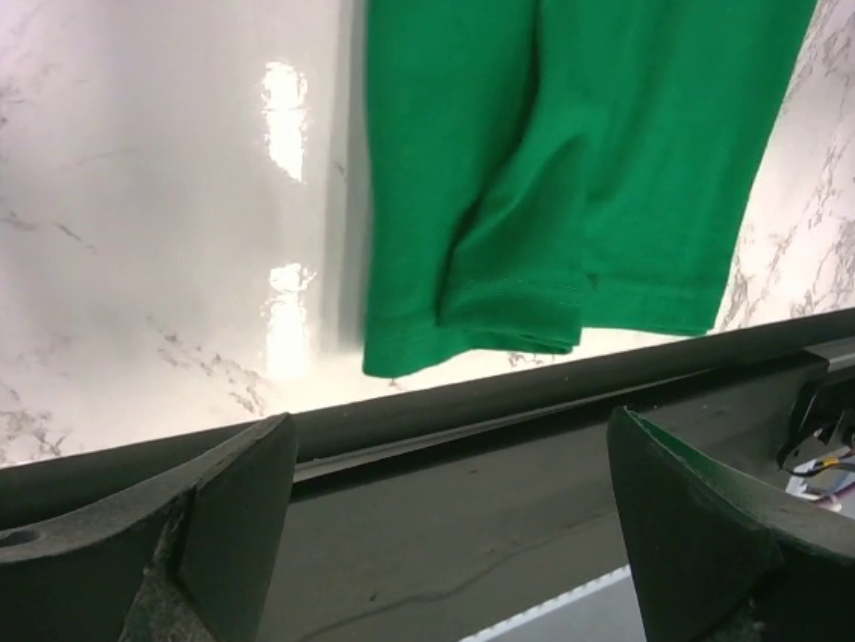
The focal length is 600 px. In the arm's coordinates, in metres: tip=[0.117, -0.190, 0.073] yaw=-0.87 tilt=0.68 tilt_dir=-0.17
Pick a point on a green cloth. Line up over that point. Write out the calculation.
Green cloth: pixel (569, 137)
Going straight down, the gripper lands at: (364, 353)
Gap right in the image ≈ 0.077 m
Gap up in the image ≈ 0.060 m
Image right, in the arm's axes = (cos(yaw), sin(yaw)) = (cos(-0.87), sin(-0.87)) = (0.645, -0.764)
Image up, in the arm's axes = (-sin(yaw), cos(yaw)) = (0.764, 0.645)
Move = gap right * image right + gap up * image up = 0.077 * (0.645, -0.764) + 0.060 * (0.764, 0.645) = (0.096, -0.020) m
Target = tip + move = (0.117, -0.190) + (0.096, -0.020) = (0.213, -0.210) m
Length of the move = sqrt(0.096^2 + (-0.020)^2) = 0.098 m
Lined up before the move (within 0.02 m)? 0.098 >= 0.02, so no
